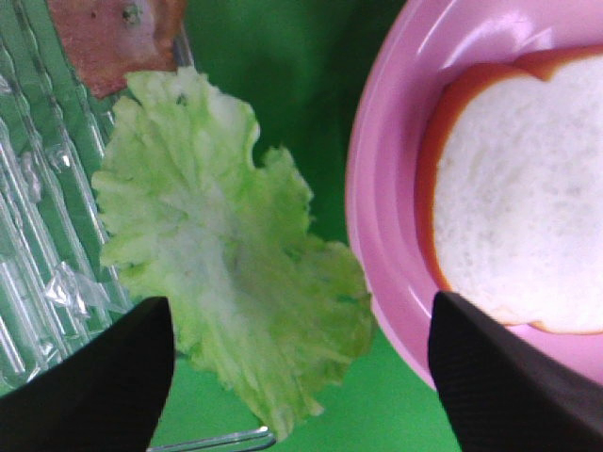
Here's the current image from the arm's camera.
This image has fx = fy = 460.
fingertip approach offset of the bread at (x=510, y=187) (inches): 1.8
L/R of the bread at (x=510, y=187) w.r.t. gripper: right
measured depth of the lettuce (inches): 5.1
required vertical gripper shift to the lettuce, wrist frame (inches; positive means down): -0.8
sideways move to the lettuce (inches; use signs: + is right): -1.0
